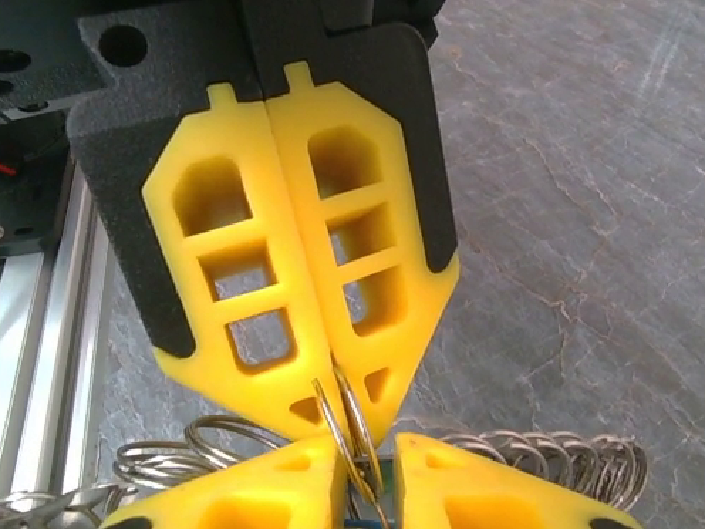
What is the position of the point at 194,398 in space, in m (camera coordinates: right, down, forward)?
(-0.076, 0.065, 0.272)

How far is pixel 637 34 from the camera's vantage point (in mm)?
493

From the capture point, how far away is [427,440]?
87 mm

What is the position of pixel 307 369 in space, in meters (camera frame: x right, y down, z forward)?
(-0.007, 0.017, 0.092)

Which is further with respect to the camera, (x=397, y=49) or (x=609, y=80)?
(x=609, y=80)

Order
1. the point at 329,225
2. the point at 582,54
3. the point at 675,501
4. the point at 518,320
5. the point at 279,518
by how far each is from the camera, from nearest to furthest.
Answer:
1. the point at 279,518
2. the point at 329,225
3. the point at 675,501
4. the point at 518,320
5. the point at 582,54

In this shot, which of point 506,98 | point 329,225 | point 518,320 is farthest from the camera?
point 506,98

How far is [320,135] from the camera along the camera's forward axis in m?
0.086

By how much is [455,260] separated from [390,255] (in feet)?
0.041

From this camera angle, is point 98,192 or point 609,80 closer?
point 98,192

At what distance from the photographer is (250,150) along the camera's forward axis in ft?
0.270

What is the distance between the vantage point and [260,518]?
73 millimetres

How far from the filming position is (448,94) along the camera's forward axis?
1.429 feet

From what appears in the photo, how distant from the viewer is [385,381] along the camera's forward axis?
0.099 meters

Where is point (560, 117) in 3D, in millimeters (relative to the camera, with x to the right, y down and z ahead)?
(158, -112, 414)

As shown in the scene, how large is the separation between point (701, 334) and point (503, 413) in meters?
0.120

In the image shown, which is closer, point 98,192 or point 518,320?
point 98,192

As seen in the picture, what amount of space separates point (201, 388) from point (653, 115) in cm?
43.3

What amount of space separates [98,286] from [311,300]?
269 millimetres

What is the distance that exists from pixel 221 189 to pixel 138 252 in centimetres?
1.7

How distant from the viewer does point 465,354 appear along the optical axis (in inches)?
11.19

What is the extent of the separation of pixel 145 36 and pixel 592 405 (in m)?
0.256

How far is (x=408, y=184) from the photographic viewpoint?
9.1cm
